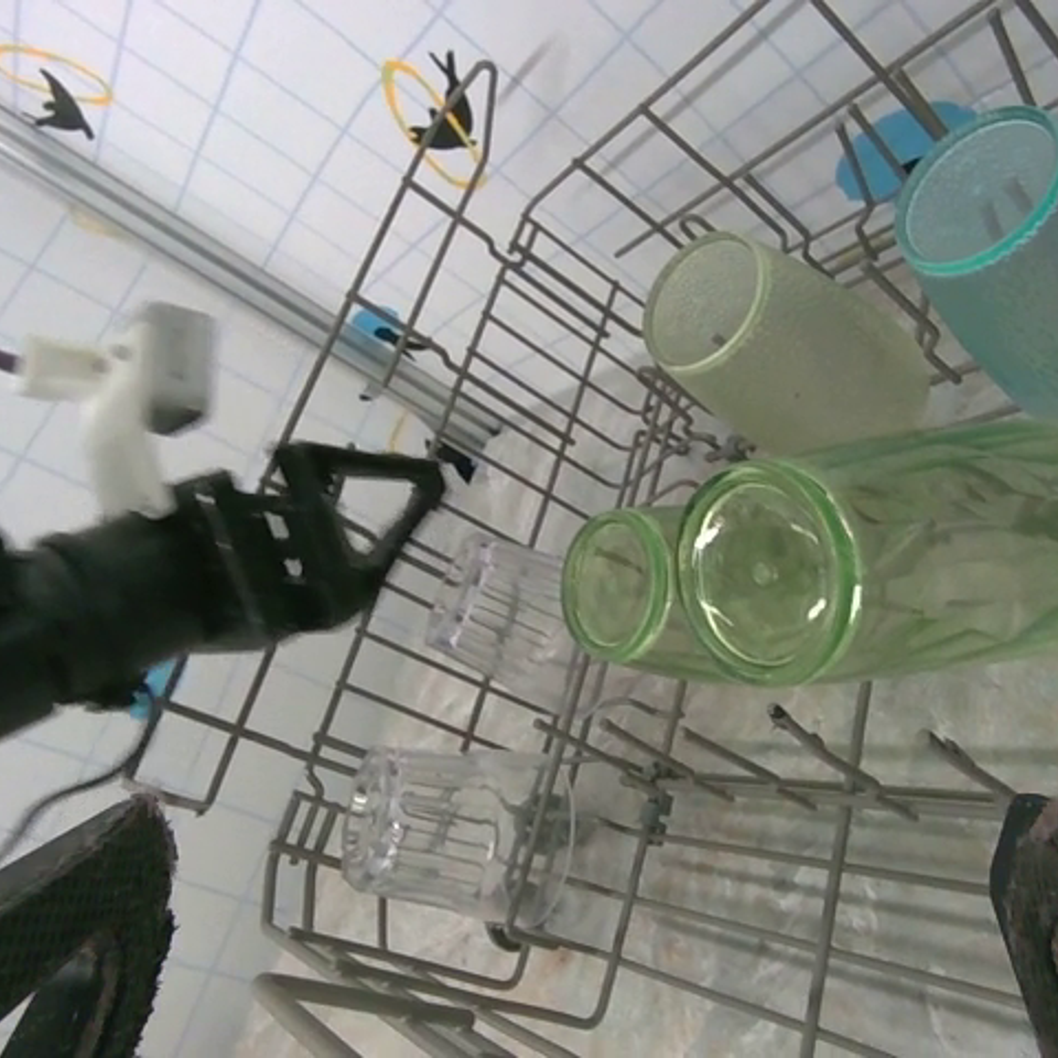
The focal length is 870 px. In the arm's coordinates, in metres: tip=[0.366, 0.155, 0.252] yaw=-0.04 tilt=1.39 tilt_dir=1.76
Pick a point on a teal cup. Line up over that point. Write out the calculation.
Teal cup: at (1052, 252)
Spot straight below the gripper: right of the image
Gap right in the image ≈ 0.071 m (as if seen from straight overhead; perspective puts the point's pixel left of the landing spot)
Gap up in the image ≈ 0.190 m
Image right, in the arm's axes = (cos(yaw), sin(yaw)) = (cos(-0.04), sin(-0.04)) = (0.999, -0.040)
Image up, in the arm's axes = (-sin(yaw), cos(yaw)) = (0.040, 0.999)
Move = gap right × image right + gap up × image up = 0.071 × (0.999, -0.040) + 0.190 × (0.040, 0.999) = (0.079, 0.187) m
New position = tip + move = (0.366, 0.155) + (0.079, 0.187) = (0.445, 0.342) m
Length of the move = √(0.079² + 0.187²) = 0.203 m
Lined up to begin with (within 0.02 m)? 0.203 ≥ 0.02, so no
